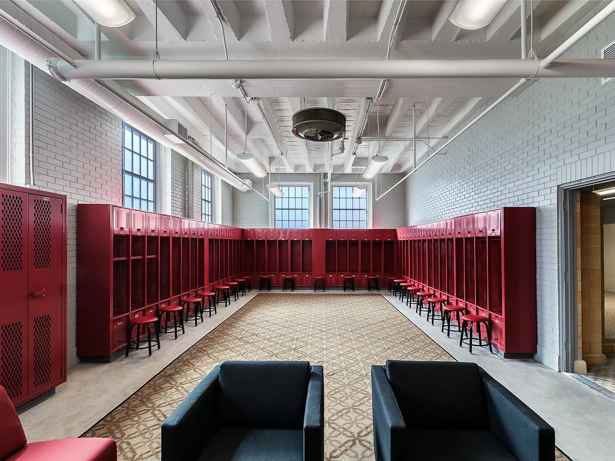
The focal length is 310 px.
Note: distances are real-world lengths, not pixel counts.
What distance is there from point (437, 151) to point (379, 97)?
1898mm

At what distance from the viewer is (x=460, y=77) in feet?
8.33

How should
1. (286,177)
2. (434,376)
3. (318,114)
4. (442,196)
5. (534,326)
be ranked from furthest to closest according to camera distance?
(286,177) → (442,196) → (534,326) → (318,114) → (434,376)

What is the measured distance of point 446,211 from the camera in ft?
25.6

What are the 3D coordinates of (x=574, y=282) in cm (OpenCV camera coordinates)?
(323, 63, 362)

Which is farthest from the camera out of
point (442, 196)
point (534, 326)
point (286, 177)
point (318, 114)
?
point (286, 177)

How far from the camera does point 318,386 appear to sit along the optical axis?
2063 mm

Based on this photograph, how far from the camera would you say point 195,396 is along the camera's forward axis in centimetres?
192

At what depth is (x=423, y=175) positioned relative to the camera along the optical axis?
9.62 metres

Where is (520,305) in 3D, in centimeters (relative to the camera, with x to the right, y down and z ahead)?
(291, 103, 411)

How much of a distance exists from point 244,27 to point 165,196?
195 inches

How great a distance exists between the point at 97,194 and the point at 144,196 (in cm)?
197

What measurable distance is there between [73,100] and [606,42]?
644 centimetres

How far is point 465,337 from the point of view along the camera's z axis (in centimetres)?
498

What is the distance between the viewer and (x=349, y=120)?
7059 millimetres

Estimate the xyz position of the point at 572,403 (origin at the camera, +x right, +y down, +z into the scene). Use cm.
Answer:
(260, 169, 293)

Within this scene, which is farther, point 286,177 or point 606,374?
point 286,177

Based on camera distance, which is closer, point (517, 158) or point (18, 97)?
point (18, 97)

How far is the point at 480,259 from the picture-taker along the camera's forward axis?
5107 millimetres

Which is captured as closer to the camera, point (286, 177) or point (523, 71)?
point (523, 71)

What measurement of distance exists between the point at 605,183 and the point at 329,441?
14.1 feet

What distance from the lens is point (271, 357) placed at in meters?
4.32

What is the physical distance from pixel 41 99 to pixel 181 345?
3748 mm
